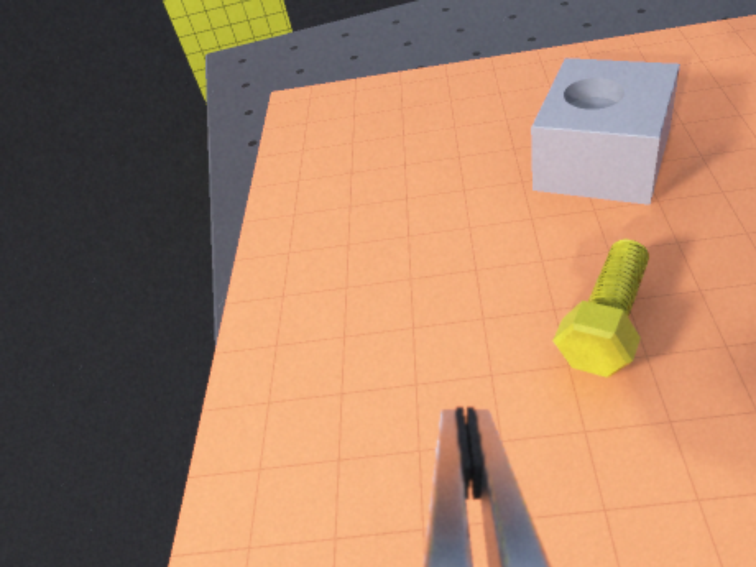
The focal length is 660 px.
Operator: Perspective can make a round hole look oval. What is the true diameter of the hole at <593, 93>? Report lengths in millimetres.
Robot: 27
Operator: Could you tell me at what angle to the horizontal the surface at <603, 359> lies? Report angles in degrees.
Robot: 90
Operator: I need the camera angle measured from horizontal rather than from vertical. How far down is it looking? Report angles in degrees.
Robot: 43
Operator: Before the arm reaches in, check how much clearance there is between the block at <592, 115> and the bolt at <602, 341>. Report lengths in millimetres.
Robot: 47
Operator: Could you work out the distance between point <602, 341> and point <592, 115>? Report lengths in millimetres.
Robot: 119
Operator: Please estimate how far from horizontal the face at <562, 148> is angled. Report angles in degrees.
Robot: 90
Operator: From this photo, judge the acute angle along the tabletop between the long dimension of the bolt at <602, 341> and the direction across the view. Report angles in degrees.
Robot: 61
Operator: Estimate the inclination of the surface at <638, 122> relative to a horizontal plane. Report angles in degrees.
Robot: 0
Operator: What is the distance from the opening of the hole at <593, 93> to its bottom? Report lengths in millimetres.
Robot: 10
